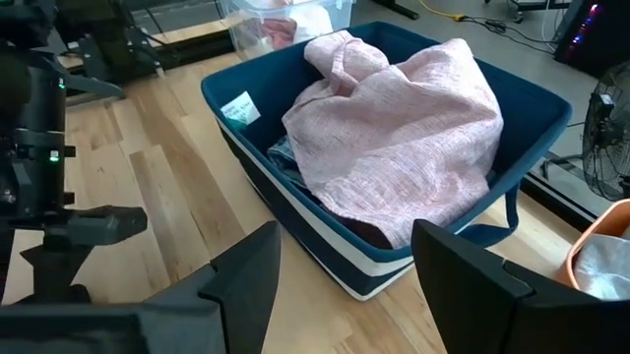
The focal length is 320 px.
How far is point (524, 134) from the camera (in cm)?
34.5
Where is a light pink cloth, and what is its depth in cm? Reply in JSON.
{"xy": [395, 128], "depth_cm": 31.2}
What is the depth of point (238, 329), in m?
0.065
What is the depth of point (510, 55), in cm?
249.2
